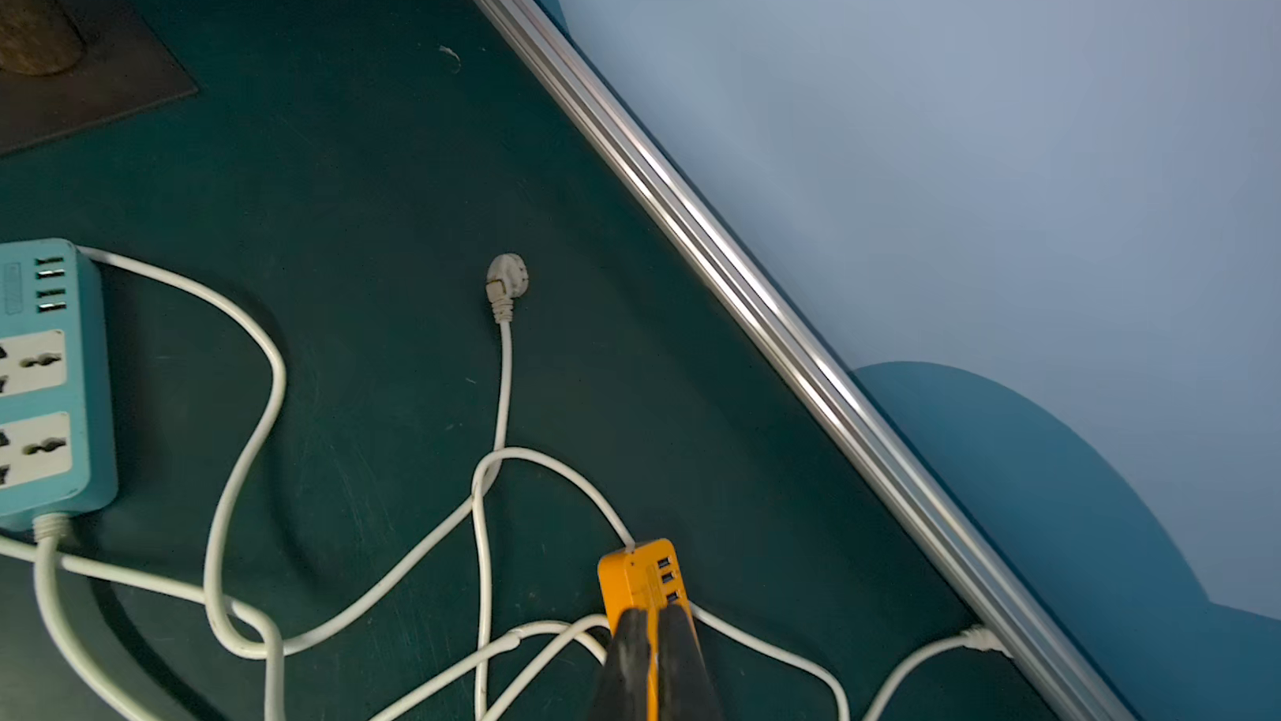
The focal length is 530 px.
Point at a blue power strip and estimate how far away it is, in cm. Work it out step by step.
Location: (39, 434)
Edge pixels: (22, 241), (41, 513)
Span in the image = √((41 - 22)² + (513 - 241)²) = 273 px
Real span ≈ 16.2 cm
Depth = focal length · real span / span in the image = 530 · 16.2 / 273 = 31.5 cm
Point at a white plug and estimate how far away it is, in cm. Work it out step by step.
Location: (507, 279)
Edge pixels: (507, 253), (507, 321)
Span in the image = 321 - 253 = 68 px
Real span ≈ 5.5 cm
Depth = focal length · real span / span in the image = 530 · 5.5 / 68 = 42.9 cm
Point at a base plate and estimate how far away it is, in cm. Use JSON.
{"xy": [129, 72], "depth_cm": 42.7}
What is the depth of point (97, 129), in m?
0.405
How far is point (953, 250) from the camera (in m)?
0.368
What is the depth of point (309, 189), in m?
0.444
